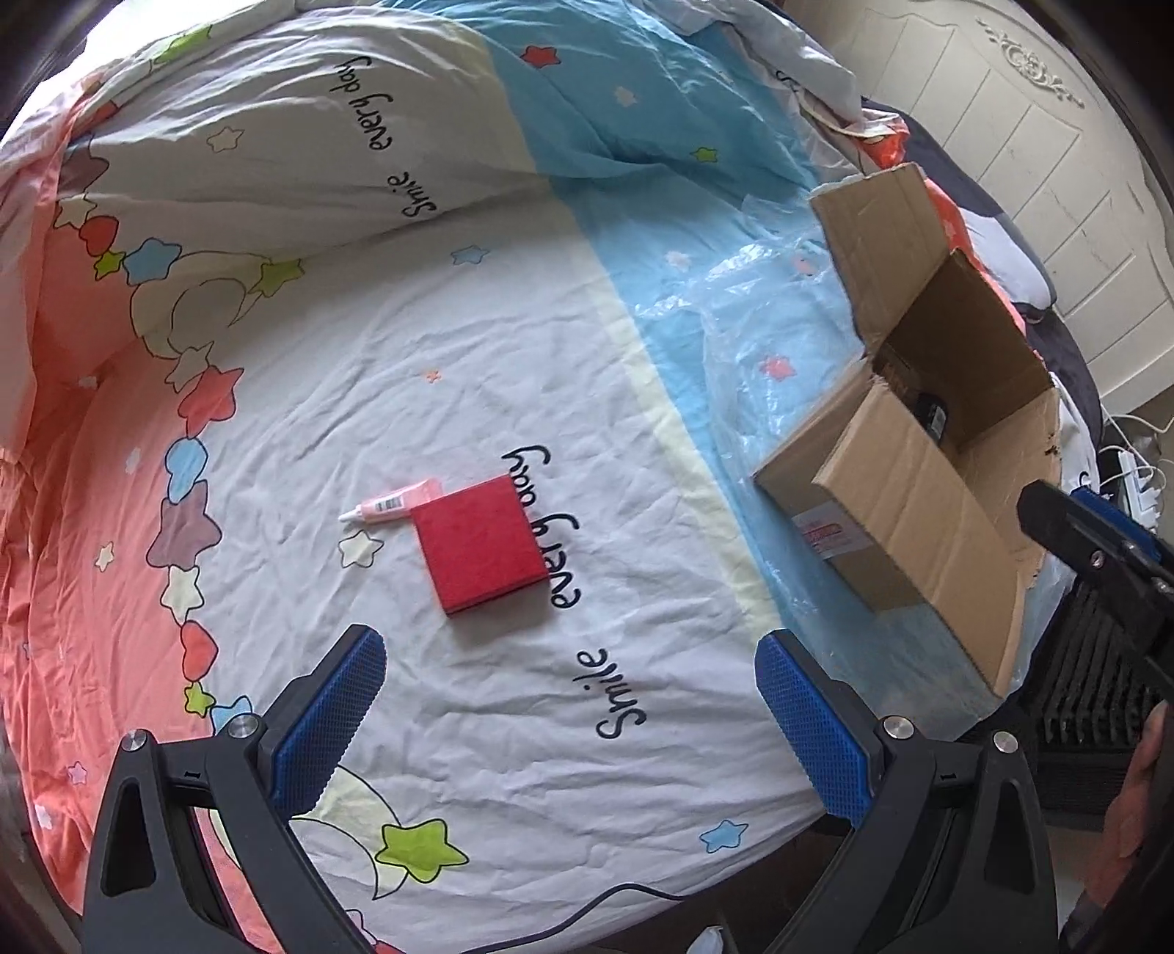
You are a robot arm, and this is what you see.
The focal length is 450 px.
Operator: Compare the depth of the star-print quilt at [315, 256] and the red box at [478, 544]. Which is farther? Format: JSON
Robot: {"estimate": "star-print quilt"}
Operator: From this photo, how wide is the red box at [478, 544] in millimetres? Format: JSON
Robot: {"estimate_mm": 66}
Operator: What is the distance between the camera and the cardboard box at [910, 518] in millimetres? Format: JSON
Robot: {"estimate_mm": 144}
